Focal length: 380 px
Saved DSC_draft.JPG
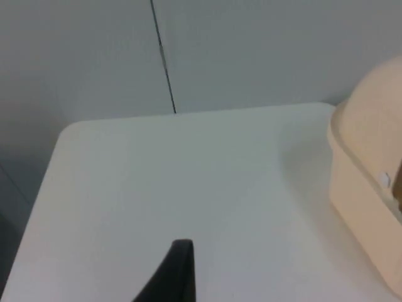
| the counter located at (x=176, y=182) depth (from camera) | 23.5 in. |
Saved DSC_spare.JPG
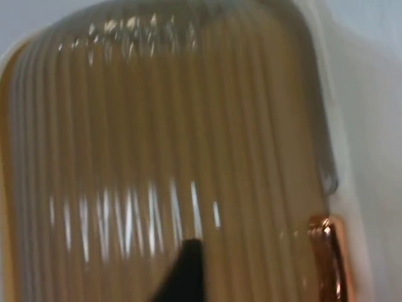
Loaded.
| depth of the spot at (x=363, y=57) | 11.4 in. |
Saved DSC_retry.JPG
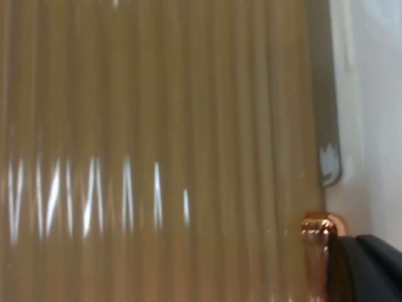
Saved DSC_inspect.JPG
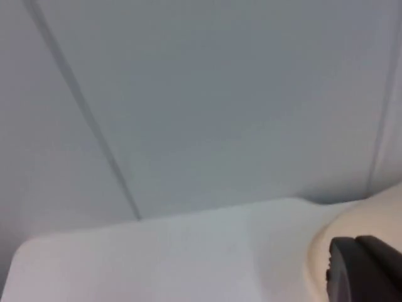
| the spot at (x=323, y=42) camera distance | 18.1 in. |
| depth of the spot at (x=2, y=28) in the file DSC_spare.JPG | 16.0 in. |
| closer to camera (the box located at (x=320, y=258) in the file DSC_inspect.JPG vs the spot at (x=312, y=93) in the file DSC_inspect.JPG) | The box located at (x=320, y=258) in the file DSC_inspect.JPG. |
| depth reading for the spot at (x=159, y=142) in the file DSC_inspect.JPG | 21.4 in. |
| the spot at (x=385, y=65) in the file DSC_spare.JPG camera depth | 10.7 in. |
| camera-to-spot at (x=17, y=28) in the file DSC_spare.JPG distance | 16.3 in. |
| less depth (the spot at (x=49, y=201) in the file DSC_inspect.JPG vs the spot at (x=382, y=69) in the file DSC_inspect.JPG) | The spot at (x=382, y=69) in the file DSC_inspect.JPG. |
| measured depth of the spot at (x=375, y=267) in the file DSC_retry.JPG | 3.8 in. |
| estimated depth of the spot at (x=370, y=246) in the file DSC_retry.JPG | 4.3 in. |
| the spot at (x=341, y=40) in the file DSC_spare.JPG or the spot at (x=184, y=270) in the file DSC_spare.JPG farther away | The spot at (x=341, y=40) in the file DSC_spare.JPG. |
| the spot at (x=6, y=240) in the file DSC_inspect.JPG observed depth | 26.5 in. |
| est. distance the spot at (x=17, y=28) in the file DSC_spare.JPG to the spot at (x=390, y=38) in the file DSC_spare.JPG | 14.3 in. |
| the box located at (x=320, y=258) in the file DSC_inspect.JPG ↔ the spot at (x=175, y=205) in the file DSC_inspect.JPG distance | 12.0 in. |
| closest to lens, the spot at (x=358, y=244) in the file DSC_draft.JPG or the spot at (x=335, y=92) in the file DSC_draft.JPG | The spot at (x=358, y=244) in the file DSC_draft.JPG. |
